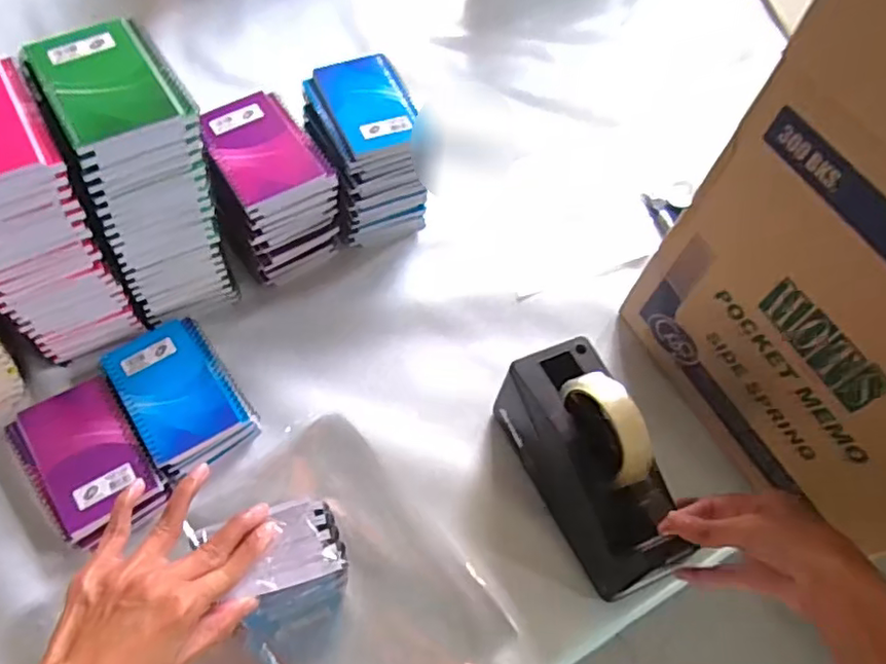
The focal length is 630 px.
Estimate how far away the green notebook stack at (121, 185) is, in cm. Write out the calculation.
Opposite edges: (83, 27), (206, 304)
Actual size ≈ 28.0 cm
Apparent size = √((206 − 83)² + (304 − 27)²) = 303 px
Depth = focal length × actual size ÷ apparent size = 630 × 28.0 ÷ 303 = 58.2 cm
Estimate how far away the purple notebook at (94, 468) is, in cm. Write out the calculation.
Opposite edges: (62, 391), (137, 521)
Actual size ≈ 13.3 cm
Apparent size = √((137 − 62)² + (521 − 391)²) = 150 px
Depth = focal length × actual size ÷ apparent size = 630 × 13.3 ÷ 150 = 55.9 cm
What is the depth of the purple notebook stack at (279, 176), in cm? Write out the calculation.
Opposite edges: (237, 99), (306, 267)
Actual size ≈ 18.8 cm
Apparent size = √((306 − 237)² + (267 − 99)²) = 182 px
Depth = focal length × actual size ÷ apparent size = 630 × 18.8 ÷ 182 = 65.1 cm
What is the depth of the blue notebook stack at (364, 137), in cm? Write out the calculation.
Opposite edges: (345, 60), (394, 238)
Actual size ≈ 20.2 cm
Apparent size = √((394 − 345)² + (238 − 60)²) = 185 px
Depth = focal length × actual size ÷ apparent size = 630 × 20.2 ÷ 185 = 68.8 cm
